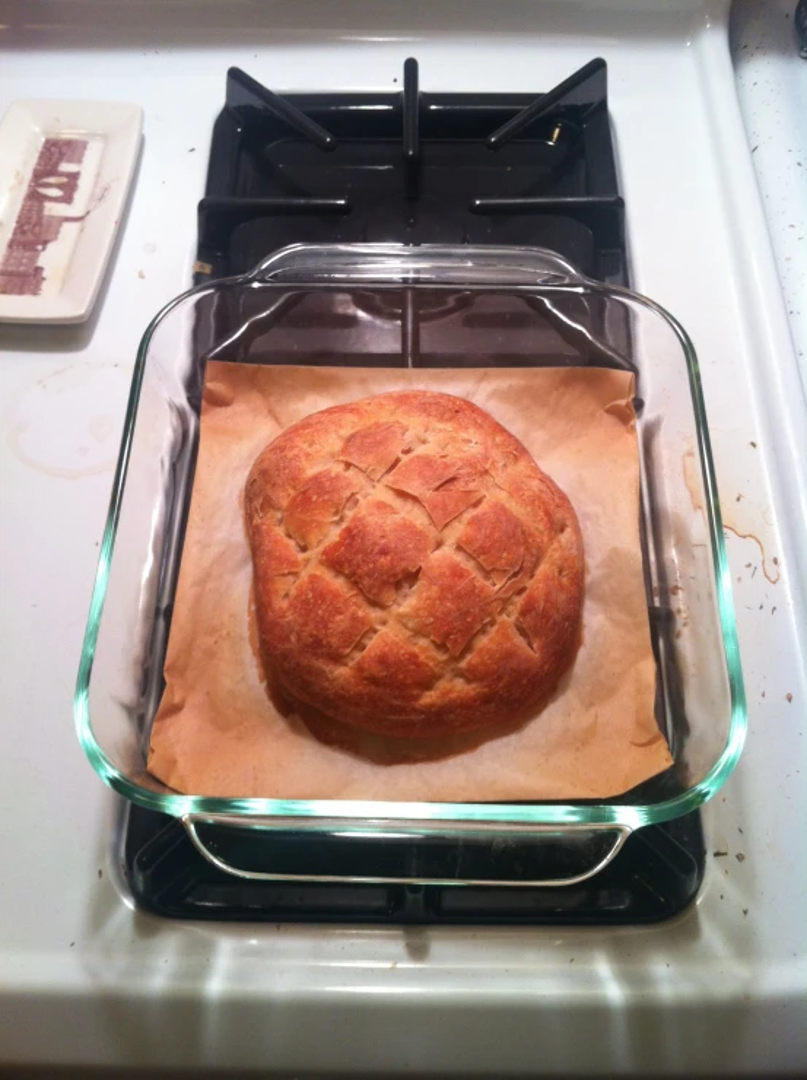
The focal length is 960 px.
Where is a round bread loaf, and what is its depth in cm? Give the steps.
Pixel: (412, 567)
Opposite edges: (295, 423), (529, 710)
Span in the image = sqrt((529 - 295)^2 + (710 - 423)^2) = 370 px
Physical span: about 12.8 cm
Depth = focal length * physical span / span in the image = 960 * 12.8 / 370 = 33.2 cm
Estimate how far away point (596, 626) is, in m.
0.355
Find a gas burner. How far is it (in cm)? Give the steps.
Pixel: (450, 206)
Opposite edges: (403, 918), (409, 60)
Span in the image = sqrt((409 - 403)^2 + (918 - 60)^2) = 858 px
Physical span: about 39.2 cm
Depth = focal length * physical span / span in the image = 960 * 39.2 / 858 = 43.9 cm
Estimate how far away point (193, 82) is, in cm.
49.7
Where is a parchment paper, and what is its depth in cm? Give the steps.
Pixel: (350, 765)
Opposite edges: (167, 656), (639, 568)
Span in the image = sqrt((639 - 167)^2 + (656 - 568)^2) = 480 px
Physical span: about 17.4 cm
Depth = focal length * physical span / span in the image = 960 * 17.4 / 480 = 34.8 cm
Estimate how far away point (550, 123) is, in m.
0.465
